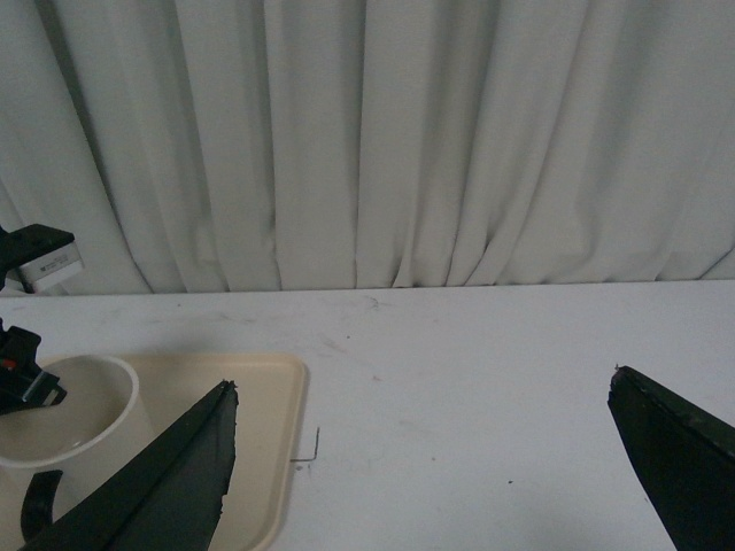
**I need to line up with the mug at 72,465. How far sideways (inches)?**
Just about 7.2 inches left.

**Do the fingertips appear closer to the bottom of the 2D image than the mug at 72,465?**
No.

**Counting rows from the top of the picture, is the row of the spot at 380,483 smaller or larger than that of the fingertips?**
The row number is larger for the spot at 380,483.

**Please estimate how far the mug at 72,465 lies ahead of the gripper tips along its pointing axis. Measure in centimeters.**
The mug at 72,465: 10.1 centimeters.

